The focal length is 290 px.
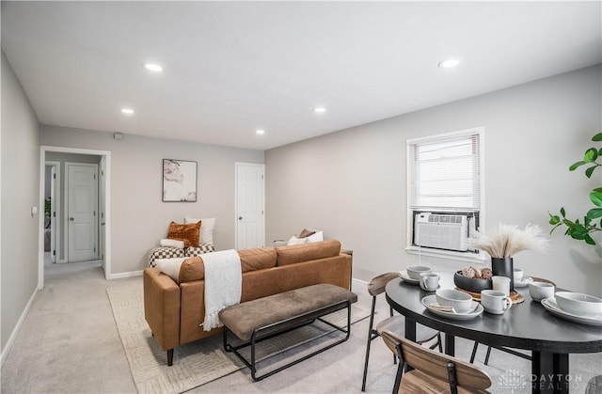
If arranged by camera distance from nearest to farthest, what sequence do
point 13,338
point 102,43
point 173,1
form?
1. point 173,1
2. point 102,43
3. point 13,338

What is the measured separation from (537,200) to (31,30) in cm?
440

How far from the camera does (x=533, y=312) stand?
1392 mm

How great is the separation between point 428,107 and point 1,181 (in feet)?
14.1

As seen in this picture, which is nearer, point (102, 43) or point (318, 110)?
point (102, 43)

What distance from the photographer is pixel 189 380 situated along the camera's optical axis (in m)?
2.09

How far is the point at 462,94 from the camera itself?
10.4 feet

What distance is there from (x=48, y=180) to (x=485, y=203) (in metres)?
9.72

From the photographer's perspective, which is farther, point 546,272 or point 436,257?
point 436,257

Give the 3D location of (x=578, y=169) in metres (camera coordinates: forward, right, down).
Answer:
(2.55, 2.48, -0.24)

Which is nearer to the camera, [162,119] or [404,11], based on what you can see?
[404,11]

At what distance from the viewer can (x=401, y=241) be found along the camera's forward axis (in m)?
3.90

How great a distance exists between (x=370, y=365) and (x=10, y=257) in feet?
10.7

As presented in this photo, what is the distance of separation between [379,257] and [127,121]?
167 inches

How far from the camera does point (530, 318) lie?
133 centimetres

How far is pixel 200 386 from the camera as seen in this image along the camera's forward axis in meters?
2.02

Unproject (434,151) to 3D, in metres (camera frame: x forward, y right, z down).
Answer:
(3.64, 1.70, -0.58)

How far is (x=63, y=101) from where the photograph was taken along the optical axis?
3.35 meters

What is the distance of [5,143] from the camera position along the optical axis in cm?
232

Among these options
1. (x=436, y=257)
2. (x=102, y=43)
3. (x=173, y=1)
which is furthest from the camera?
(x=436, y=257)

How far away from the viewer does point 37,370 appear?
2.21 meters

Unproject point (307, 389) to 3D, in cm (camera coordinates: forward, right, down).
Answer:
(200, 4, 135)

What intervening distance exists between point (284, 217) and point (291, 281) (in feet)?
10.6
